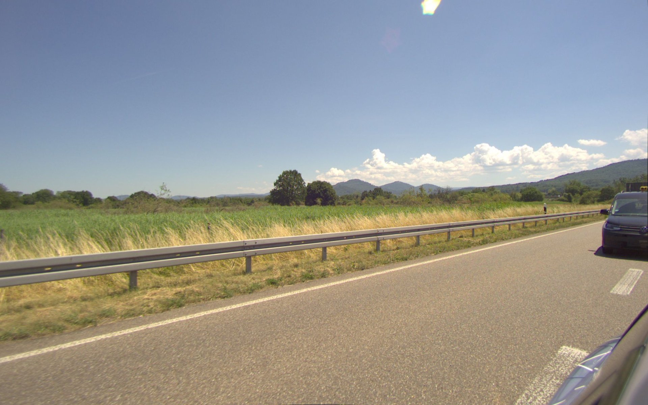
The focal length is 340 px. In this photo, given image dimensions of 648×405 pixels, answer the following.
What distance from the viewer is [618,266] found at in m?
7.51

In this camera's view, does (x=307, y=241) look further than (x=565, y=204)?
No

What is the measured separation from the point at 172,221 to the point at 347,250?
1828cm

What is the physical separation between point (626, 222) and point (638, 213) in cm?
100

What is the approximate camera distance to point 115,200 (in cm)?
3864

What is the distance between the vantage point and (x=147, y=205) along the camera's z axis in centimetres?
3897

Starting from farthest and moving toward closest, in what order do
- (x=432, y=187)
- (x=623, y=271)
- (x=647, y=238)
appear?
(x=432, y=187), (x=647, y=238), (x=623, y=271)

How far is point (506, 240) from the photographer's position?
485 inches

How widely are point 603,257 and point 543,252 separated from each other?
1.30m

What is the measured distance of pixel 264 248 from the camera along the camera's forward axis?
654 cm

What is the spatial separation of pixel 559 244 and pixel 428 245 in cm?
466

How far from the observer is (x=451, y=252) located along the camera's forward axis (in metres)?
9.40

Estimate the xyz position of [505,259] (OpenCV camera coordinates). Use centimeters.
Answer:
(457, 145, 826)

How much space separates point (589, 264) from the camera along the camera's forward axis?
7745mm

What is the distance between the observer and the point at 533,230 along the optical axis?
15667mm

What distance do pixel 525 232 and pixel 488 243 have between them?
4.55 meters

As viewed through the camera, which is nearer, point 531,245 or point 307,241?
point 307,241

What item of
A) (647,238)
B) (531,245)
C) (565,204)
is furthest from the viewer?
(565,204)

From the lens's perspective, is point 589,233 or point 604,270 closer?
point 604,270

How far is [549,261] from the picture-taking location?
26.6 feet

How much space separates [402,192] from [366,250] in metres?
57.7

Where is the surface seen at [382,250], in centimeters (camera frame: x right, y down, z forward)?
(171, 136, 918)

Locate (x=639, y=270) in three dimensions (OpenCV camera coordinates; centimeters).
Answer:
(679, 146, 711)
